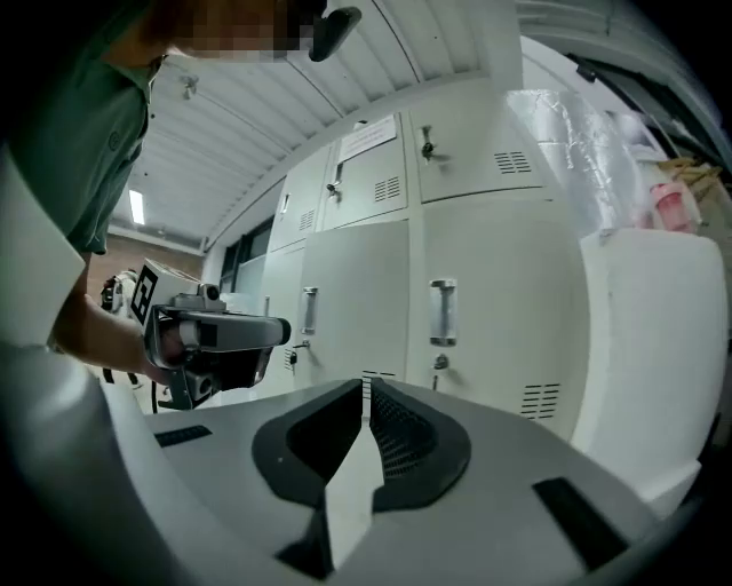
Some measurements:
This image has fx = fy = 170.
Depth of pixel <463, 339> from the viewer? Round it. That's 25 cm.
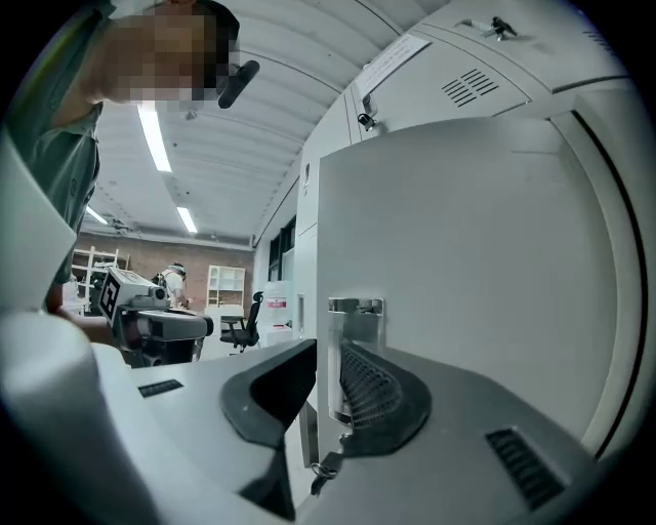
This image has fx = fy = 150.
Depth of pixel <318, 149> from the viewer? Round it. That's 43 cm.
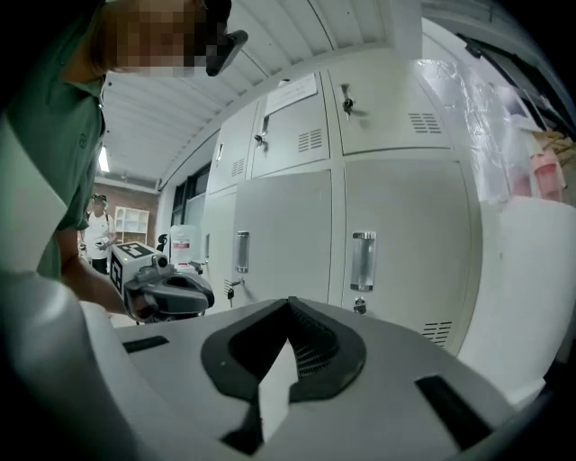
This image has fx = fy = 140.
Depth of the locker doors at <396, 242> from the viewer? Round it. That's 21 cm.
